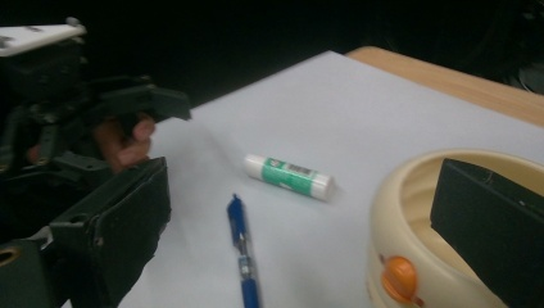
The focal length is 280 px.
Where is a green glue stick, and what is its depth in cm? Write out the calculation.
Pixel: (284, 175)
Edge pixels: (243, 162), (332, 189)
Size in pixels = √((332 - 243)² + (189 - 162)²) = 93 px
Real size ≈ 9.8 cm
Depth = focal length × real size / size in pixels = 280 × 9.8 / 93 = 29.5 cm
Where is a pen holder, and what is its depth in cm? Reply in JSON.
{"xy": [420, 275], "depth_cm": 11.5}
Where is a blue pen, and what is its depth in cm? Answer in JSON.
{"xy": [235, 209], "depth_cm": 27.1}
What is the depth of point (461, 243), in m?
0.08
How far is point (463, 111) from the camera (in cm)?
33.5
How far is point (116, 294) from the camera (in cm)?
6.2
